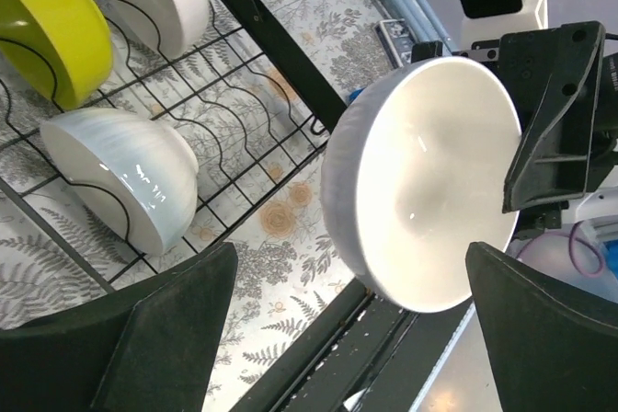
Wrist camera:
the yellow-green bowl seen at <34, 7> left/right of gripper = Left
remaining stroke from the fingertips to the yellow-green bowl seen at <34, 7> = 17.0 cm
